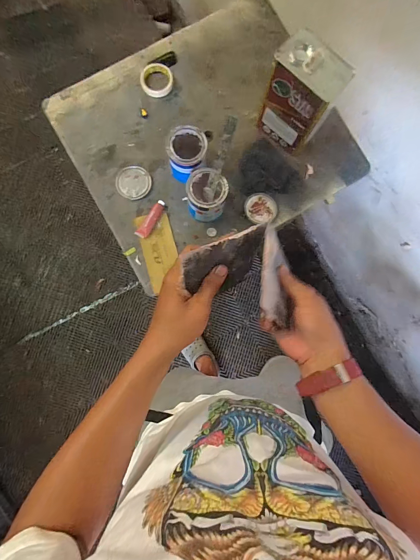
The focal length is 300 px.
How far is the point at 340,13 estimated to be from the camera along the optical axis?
740 millimetres

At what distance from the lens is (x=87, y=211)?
1506 millimetres

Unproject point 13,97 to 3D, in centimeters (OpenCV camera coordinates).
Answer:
(-104.2, -96.7, 159.3)

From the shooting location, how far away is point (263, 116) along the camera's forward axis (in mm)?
842

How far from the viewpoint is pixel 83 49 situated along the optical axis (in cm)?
160.1

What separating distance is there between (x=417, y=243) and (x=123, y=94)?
99.1 cm

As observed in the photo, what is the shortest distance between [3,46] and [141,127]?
1.264 meters

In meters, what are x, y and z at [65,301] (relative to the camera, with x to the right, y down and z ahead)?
(-0.706, 0.106, 1.466)

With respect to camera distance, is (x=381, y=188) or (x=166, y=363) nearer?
(x=166, y=363)

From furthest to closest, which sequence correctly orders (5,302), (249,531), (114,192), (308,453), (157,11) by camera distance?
(157,11) > (5,302) > (114,192) > (308,453) > (249,531)

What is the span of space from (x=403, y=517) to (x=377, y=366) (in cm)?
144.6

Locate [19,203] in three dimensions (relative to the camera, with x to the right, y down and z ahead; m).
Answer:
(-0.962, -0.388, 1.516)

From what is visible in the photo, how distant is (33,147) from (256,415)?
5.740 ft

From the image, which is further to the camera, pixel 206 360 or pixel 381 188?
pixel 206 360

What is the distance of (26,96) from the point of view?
161.4cm

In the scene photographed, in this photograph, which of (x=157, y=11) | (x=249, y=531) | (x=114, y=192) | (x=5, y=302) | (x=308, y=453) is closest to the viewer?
(x=249, y=531)

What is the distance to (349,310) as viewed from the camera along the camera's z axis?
1.568 m

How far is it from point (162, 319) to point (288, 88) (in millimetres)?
647

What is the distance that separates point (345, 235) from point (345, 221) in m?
0.073

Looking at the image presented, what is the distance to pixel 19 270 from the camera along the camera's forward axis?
1.473 metres

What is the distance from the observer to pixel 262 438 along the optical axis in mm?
367

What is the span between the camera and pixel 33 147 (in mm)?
1564

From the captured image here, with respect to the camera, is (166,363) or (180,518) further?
(166,363)
